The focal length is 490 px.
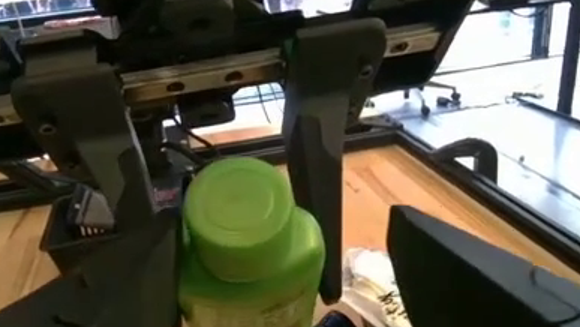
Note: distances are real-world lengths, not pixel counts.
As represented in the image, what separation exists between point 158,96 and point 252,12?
0.143 ft

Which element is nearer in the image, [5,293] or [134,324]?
[134,324]

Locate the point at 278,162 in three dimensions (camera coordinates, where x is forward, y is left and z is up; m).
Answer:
(0.703, 0.019, 0.002)

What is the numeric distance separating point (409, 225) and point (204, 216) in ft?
0.135

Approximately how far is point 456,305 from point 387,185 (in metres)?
0.547

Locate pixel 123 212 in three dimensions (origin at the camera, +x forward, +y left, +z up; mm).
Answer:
(133, 47, -14)

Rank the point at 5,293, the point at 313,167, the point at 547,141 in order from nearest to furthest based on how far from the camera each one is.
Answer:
the point at 313,167
the point at 5,293
the point at 547,141

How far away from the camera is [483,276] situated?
75 millimetres

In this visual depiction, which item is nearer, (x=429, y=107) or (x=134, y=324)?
(x=134, y=324)

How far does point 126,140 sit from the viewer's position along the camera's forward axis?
13.8cm

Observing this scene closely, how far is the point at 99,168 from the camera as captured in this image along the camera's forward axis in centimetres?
13.5

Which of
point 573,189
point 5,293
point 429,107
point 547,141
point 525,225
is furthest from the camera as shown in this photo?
point 429,107

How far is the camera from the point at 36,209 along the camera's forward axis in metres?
0.616

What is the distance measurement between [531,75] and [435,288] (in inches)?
160.62

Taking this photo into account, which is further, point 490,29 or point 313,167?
point 490,29

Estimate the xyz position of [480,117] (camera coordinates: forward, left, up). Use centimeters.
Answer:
(320.0, -120.2, 29.6)

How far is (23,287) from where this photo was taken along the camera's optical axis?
0.465 metres

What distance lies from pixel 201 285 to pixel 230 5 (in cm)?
8.8

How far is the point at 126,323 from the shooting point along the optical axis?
0.068 metres

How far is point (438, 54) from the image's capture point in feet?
0.611

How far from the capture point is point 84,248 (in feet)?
1.447

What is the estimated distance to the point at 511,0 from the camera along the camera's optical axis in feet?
7.895

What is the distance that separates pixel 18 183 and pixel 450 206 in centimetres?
53.9
